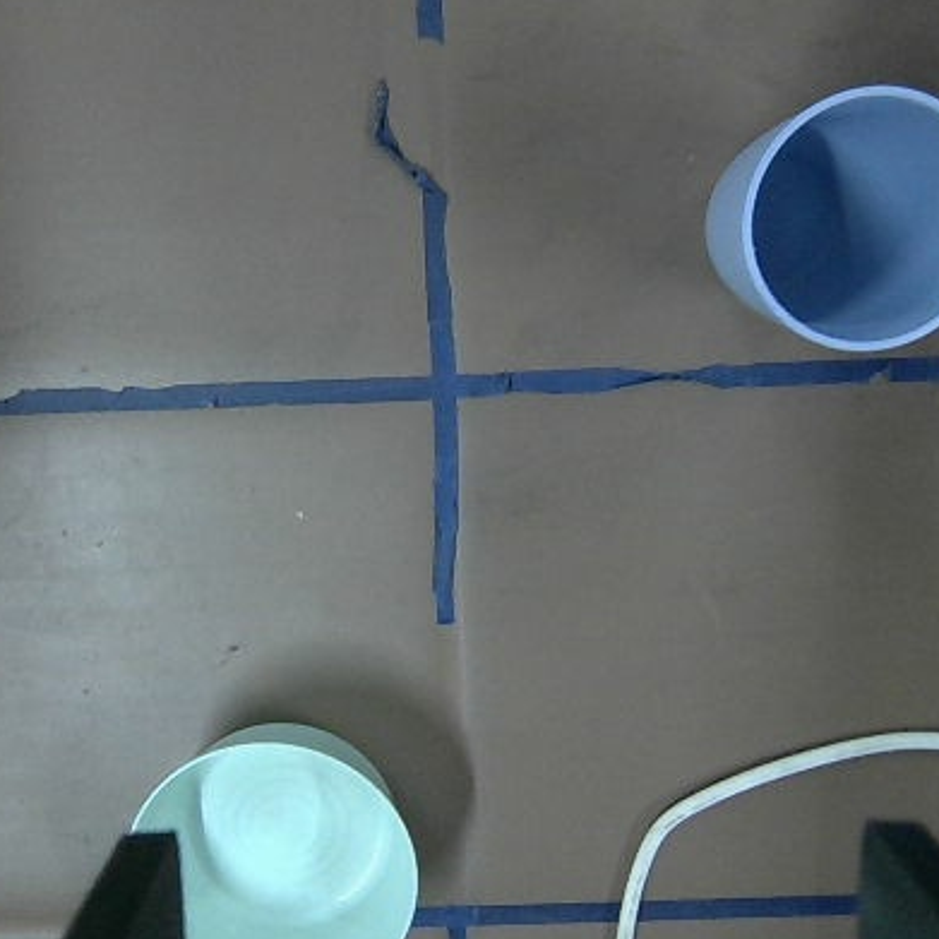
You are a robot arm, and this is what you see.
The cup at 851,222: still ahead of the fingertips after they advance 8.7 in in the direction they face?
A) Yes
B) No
A
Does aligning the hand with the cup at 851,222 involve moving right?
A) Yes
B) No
A
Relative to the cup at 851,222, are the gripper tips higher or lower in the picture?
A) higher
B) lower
B
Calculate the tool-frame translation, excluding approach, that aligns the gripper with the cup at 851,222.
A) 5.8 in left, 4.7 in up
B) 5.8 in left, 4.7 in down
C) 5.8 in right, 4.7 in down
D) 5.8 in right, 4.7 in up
D
